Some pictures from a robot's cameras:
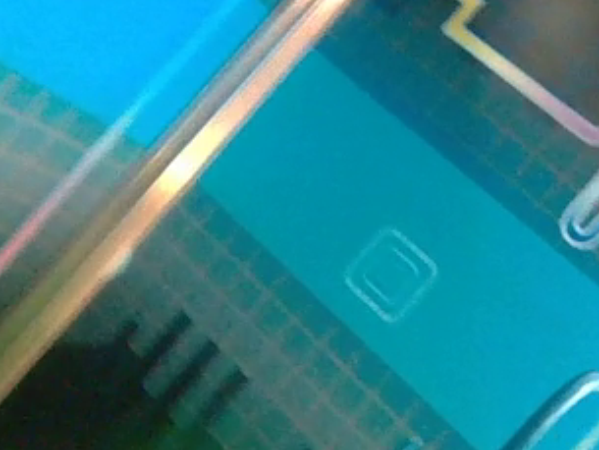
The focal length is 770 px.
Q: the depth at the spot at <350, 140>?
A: 31.1 inches or so.
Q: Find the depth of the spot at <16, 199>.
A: Close to 29.6 inches.
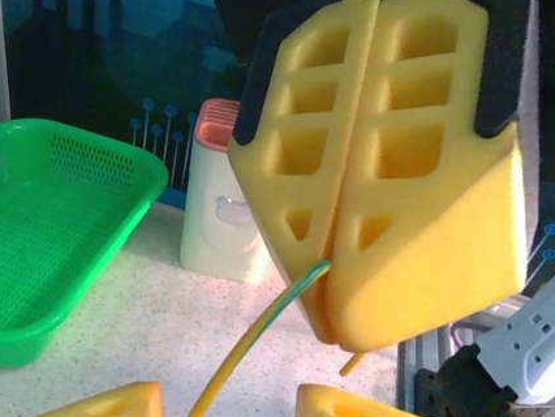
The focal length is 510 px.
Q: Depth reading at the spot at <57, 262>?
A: Close to 24.8 inches.
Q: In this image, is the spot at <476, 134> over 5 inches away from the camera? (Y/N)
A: N
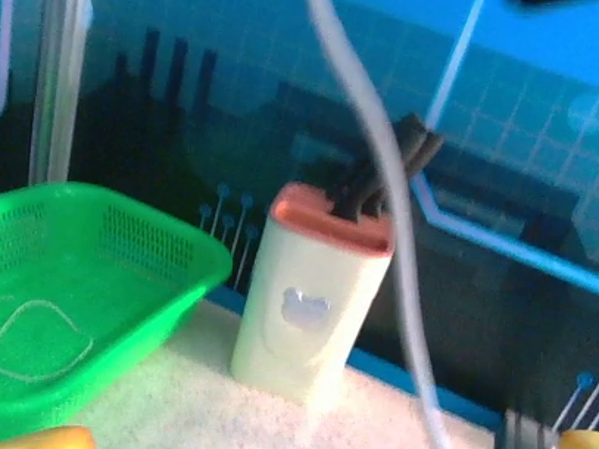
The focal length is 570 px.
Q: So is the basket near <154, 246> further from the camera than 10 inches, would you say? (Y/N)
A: Y
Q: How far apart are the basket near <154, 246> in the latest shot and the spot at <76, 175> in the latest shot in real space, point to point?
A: About 9.0 inches.
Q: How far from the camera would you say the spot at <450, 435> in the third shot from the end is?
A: Maybe 27.5 inches.
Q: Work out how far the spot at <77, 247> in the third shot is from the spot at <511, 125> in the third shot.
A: Just about 21.9 inches.
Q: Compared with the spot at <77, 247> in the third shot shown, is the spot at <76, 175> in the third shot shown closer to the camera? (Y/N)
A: N
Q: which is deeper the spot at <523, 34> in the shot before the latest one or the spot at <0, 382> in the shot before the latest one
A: The spot at <0, 382> in the shot before the latest one is the more distant one.
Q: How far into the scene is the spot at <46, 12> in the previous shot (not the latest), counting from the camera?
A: 28.4 inches, roughly.
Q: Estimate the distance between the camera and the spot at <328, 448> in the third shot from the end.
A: 29.1 inches or so.
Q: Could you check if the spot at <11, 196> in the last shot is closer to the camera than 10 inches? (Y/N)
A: N
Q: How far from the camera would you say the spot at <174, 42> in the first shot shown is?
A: Maybe 29.5 inches.
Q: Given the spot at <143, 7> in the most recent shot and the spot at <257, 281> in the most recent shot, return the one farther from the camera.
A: The spot at <143, 7> in the most recent shot sits farther back.
